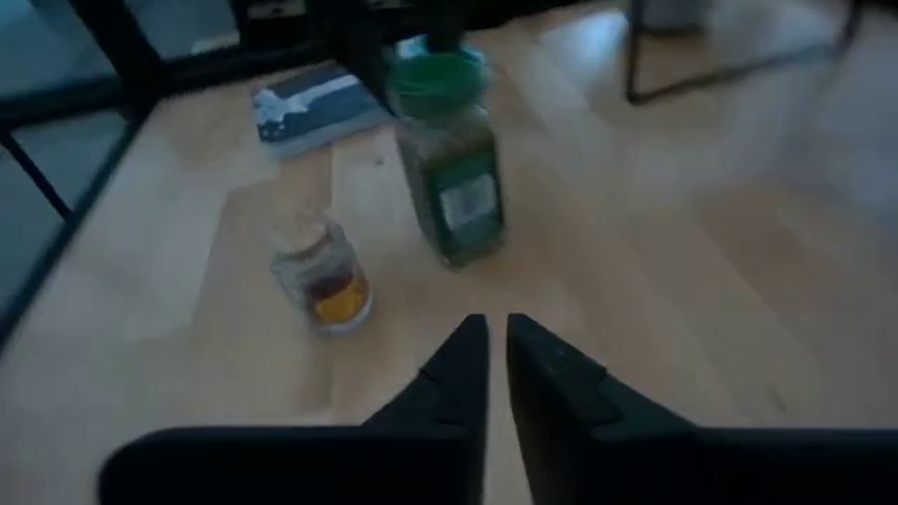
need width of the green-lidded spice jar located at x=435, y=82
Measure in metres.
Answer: 0.046 m
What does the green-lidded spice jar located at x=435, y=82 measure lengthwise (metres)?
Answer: 0.113 m
